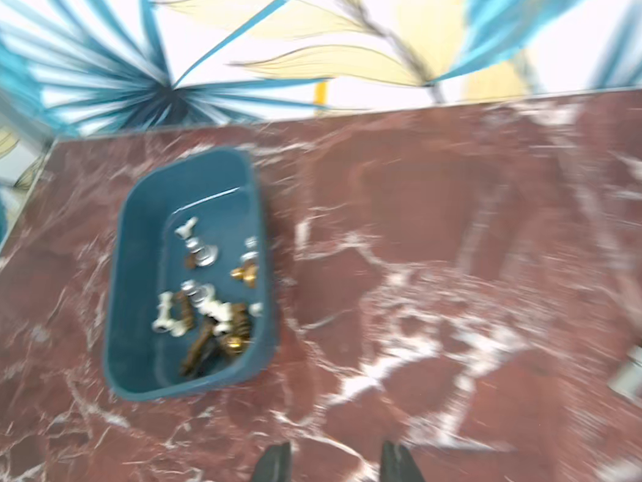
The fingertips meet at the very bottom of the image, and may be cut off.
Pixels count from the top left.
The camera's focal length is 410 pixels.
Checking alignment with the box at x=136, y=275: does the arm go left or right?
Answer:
left
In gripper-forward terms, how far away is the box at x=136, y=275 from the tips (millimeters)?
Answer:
324 mm
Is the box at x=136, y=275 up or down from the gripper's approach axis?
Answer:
down
